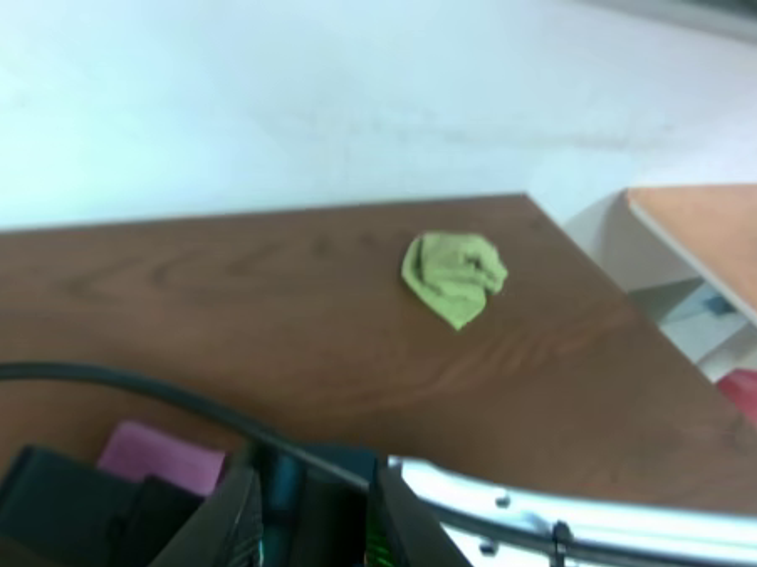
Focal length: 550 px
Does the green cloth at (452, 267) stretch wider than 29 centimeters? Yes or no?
no
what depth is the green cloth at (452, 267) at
approximately 76.4 centimeters
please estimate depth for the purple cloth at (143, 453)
approximately 48.8 centimeters
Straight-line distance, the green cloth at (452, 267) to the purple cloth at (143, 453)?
approximately 48.2 centimeters
